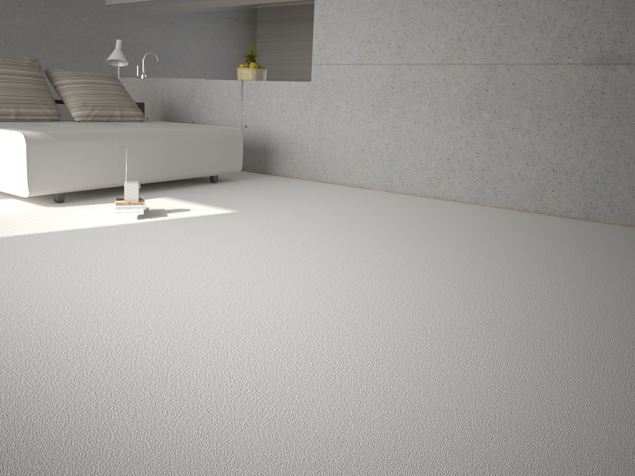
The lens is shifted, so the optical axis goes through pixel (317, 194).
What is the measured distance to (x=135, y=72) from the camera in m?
8.92

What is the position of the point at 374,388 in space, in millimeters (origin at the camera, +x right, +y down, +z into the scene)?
(166, 562, 1586)

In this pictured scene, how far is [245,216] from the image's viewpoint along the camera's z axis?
382 centimetres

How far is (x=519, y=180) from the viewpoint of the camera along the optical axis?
4.51 meters

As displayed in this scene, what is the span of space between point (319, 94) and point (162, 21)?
489 cm

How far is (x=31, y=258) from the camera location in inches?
104

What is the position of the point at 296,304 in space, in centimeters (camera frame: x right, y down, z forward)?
(-8, 45, 221)

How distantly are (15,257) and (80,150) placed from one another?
1476 millimetres

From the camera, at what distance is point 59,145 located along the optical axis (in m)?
3.84

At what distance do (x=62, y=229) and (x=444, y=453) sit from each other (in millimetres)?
2674

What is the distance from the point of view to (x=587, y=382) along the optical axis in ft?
5.52

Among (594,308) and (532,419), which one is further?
(594,308)

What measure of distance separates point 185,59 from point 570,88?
7156mm

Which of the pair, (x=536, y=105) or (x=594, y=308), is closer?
(x=594, y=308)

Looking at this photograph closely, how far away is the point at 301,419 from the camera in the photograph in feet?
4.64

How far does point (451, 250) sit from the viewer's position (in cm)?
317

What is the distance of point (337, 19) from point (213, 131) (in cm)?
162

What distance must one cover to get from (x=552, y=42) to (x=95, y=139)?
3.56 metres

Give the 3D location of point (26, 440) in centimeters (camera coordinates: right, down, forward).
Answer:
(-68, 57, 128)

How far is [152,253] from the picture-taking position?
2.84 m

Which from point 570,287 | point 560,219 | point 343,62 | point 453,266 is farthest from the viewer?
point 343,62

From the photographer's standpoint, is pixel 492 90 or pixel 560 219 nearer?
pixel 560 219

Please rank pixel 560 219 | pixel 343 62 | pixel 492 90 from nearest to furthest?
pixel 560 219 < pixel 492 90 < pixel 343 62
